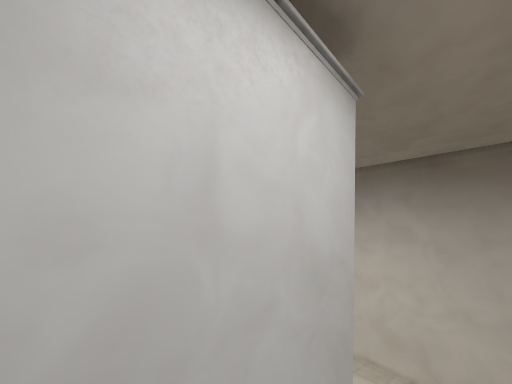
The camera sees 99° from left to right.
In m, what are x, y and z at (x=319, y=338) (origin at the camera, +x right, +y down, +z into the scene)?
(0.301, 0.693, 1.034)

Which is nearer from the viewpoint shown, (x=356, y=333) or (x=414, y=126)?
(x=414, y=126)

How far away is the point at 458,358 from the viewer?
2.516m

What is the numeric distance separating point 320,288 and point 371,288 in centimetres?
285.7

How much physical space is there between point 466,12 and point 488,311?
296.6 centimetres

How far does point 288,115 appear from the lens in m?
1.031

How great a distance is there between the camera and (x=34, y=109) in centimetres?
45.2

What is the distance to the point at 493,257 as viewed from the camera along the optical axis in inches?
98.16

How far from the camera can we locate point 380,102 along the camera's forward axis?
85.82 inches

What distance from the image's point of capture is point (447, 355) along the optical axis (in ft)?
8.483

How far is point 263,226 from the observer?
0.857 meters

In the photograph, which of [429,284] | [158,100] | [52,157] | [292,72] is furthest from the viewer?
[429,284]

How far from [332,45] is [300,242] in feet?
4.951

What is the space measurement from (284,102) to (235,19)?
0.373 metres

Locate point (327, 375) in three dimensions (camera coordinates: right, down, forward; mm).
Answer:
(344, 882, 1049)

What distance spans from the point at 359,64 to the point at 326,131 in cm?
95.4

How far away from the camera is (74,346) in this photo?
460mm

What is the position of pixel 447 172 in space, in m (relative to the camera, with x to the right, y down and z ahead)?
(2.606, -0.265, 2.972)

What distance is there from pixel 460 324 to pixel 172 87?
376.5cm

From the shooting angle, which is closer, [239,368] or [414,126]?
[239,368]

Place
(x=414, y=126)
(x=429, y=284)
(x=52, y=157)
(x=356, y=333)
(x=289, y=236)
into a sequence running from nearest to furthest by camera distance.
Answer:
(x=52, y=157) → (x=289, y=236) → (x=414, y=126) → (x=429, y=284) → (x=356, y=333)

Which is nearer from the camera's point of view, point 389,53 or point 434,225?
point 389,53

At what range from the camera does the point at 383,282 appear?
3.233 metres
